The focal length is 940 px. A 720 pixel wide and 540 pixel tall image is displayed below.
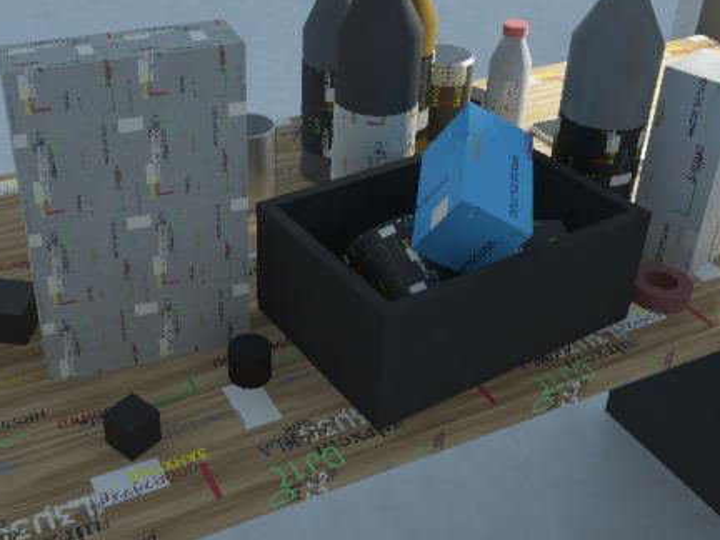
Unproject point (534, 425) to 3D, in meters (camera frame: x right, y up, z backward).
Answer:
(0.362, -0.325, -2.058)

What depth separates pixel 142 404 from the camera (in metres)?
0.767

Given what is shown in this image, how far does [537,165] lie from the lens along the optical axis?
38.15 inches

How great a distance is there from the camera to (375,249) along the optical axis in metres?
0.837

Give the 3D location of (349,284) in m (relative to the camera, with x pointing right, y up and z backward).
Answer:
(-0.009, -0.011, -0.770)

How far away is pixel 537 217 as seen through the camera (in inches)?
39.10

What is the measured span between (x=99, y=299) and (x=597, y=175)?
0.509 m

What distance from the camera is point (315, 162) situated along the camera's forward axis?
1.127 meters

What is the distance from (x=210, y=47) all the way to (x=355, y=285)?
0.222m

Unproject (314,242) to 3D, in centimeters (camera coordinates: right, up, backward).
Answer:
(-4.0, 2.4, -81.8)

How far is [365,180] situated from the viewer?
0.919 m

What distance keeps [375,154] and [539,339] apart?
0.250 meters

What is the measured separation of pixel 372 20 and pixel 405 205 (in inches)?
7.48

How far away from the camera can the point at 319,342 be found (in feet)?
2.775

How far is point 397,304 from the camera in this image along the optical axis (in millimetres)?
751

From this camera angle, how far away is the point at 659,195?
1.005 metres
